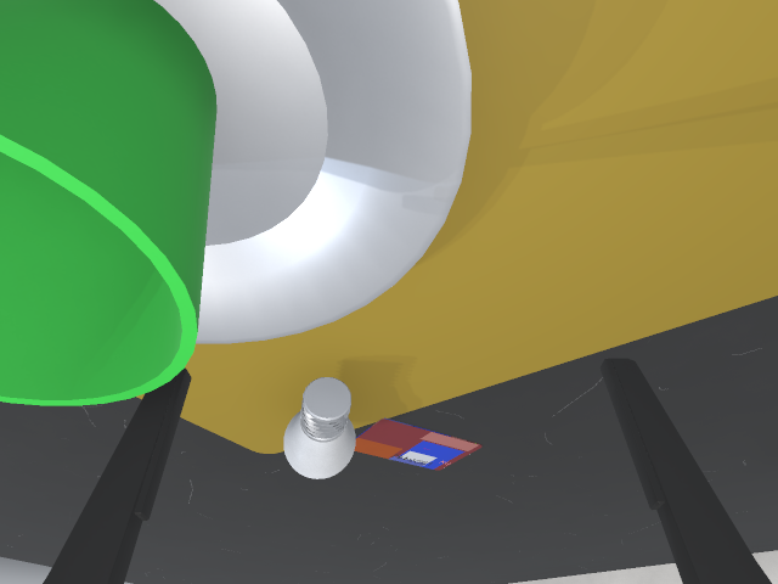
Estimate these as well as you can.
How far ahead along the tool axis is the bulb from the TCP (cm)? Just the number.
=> 4.6
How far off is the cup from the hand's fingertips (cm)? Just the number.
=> 7.7
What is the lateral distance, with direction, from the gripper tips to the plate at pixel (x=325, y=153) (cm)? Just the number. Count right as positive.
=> -2.2
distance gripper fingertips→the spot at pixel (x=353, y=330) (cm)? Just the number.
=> 11.8
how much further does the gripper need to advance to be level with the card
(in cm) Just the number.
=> 8.2
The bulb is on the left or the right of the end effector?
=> left
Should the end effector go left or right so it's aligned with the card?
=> right
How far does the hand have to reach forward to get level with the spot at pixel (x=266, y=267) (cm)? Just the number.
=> 6.9
